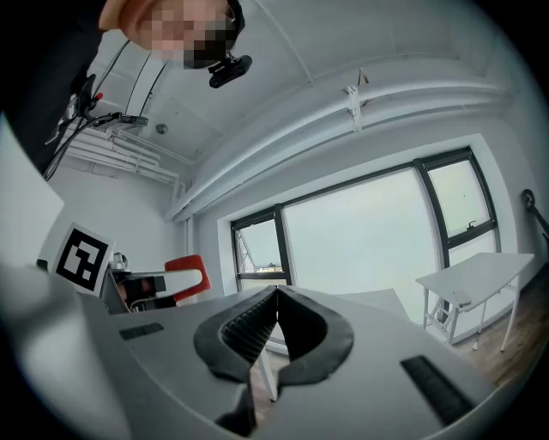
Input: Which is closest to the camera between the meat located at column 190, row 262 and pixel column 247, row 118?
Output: the meat located at column 190, row 262
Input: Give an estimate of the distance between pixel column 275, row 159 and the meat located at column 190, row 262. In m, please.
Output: approximately 1.10 m
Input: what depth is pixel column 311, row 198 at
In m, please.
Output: approximately 1.45 m
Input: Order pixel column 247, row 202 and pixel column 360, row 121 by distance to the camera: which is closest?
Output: pixel column 360, row 121
